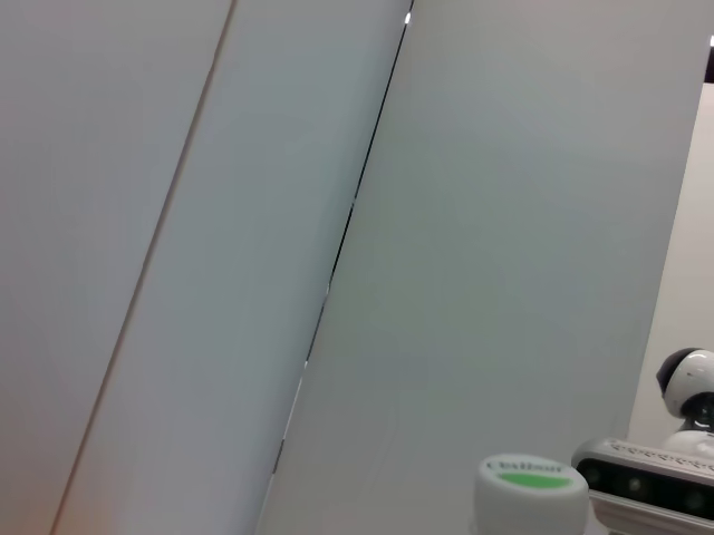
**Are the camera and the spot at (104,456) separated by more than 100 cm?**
No.

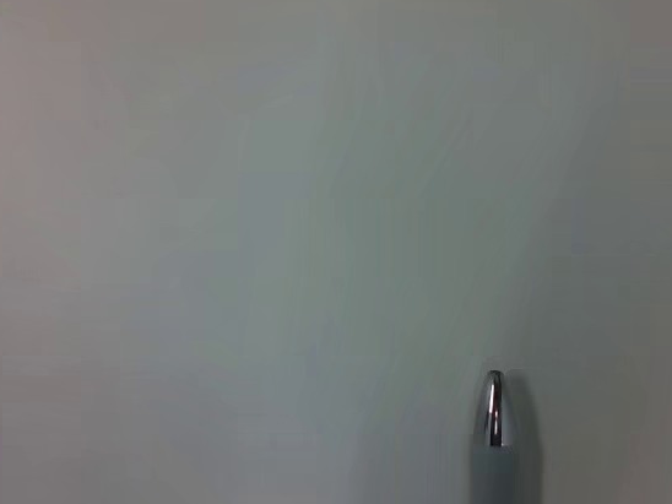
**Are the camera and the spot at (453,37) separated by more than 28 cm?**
No.

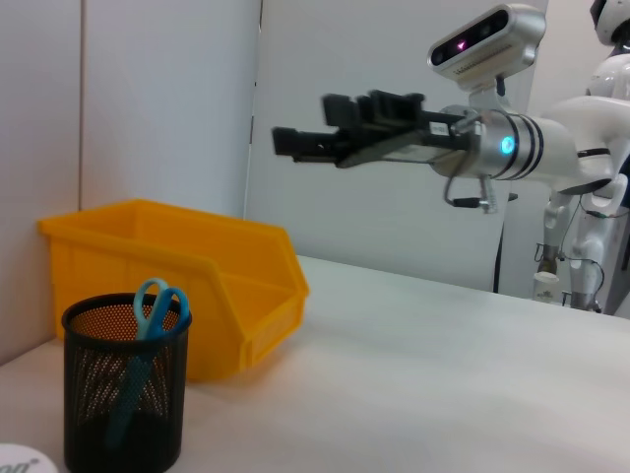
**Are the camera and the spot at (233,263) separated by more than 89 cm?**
No.

